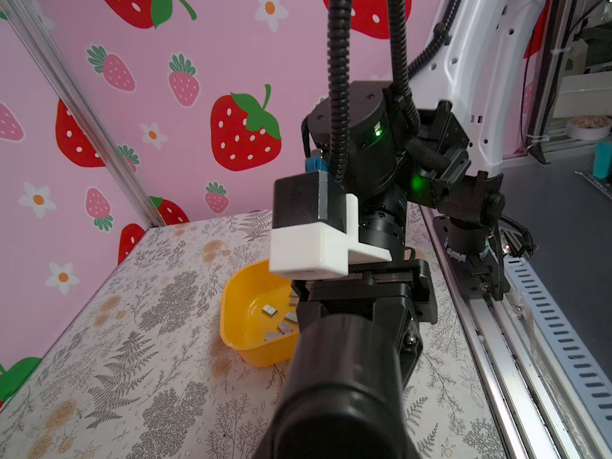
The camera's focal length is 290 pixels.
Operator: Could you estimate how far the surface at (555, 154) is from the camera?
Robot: About 65.2 centimeters
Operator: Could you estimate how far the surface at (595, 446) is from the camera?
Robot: About 25.0 centimeters
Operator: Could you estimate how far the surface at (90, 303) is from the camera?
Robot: About 66.0 centimeters
